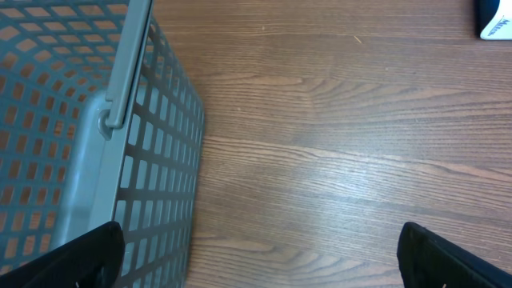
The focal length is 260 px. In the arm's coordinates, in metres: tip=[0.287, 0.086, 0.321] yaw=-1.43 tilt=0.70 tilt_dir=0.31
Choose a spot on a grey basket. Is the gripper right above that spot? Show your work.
Grey basket: at (91, 61)
Going straight down, the gripper lands at: (284, 214)
Error right in the picture ≈ -0.302 m
Error up in the picture ≈ 0.237 m
Picture right, in the arm's axes = (cos(yaw), sin(yaw)) = (cos(-1.43), sin(-1.43)) = (0.140, -0.990)
Picture up, in the arm's axes = (-sin(yaw), cos(yaw)) = (0.990, 0.140)
Move = error right × picture right + error up × picture up = -0.302 × (0.140, -0.990) + 0.237 × (0.990, 0.140) = (0.192, 0.332) m
Goal = tip + move = (0.287, 0.086) + (0.192, 0.332) = (0.479, 0.418) m
Length of the move = √(0.192² + 0.332²) = 0.384 m
Lined up (within 0.02 m)? 0.384 ≥ 0.02, so no
